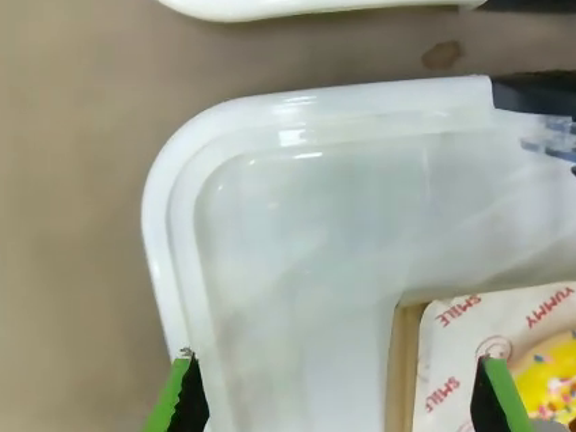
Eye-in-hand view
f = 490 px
4 inches: is the spot at pixel (265, 136) farther than that from the camera? Answer: yes
Which is closer to where the photo was taken from, the spot at pixel (19, 277) or the spot at pixel (548, 385)? Answer: the spot at pixel (548, 385)
The spot at pixel (219, 86) is how far from the camera? Answer: 7.3 inches
Report the depth value at the spot at pixel (15, 324). Answer: 8.6 inches
is the spot at pixel (497, 167) further away than 20 inches from cam Answer: no
Estimate the distance from the camera to the spot at pixel (391, 3). Answer: 6.0 inches
Measure how far the spot at pixel (391, 3) and the spot at pixel (265, 136) are from each other. Answer: 2.5 inches
Tell me how far it is between the spot at pixel (548, 385) and the spot at pixel (219, 86). Answer: 7.0 inches
